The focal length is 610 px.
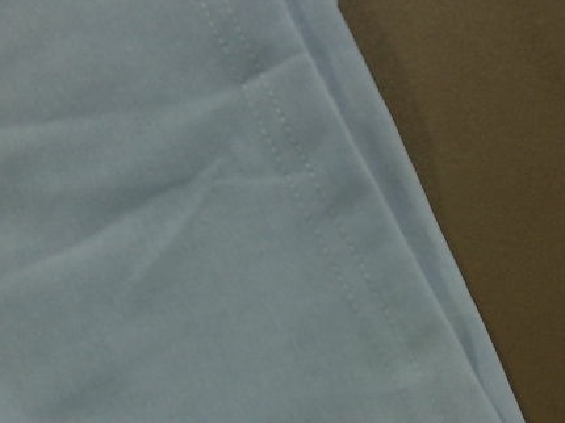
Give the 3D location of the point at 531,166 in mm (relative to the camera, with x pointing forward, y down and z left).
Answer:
(155, -12, -65)

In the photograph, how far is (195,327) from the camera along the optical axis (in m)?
0.153

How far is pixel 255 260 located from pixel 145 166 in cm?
3.6

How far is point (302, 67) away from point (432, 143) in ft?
0.127

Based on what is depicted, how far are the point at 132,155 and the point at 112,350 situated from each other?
4.8 cm

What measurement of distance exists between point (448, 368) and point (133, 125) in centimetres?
9.9

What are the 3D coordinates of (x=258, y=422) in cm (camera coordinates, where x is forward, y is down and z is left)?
(15.1, 5.3, 0.6)

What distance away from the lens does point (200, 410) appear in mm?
152

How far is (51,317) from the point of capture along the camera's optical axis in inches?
6.04

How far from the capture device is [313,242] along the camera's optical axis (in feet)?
0.502

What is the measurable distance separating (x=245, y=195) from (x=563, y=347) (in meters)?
0.091

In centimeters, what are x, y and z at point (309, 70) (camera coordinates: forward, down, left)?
(15.4, -3.6, -0.7)

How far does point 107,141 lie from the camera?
0.153 meters

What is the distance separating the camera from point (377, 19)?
0.158 metres

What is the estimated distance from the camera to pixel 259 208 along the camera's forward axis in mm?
154

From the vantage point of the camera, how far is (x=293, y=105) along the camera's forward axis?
15.3 cm

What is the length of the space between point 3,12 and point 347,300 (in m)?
0.111

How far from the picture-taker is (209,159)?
0.154m
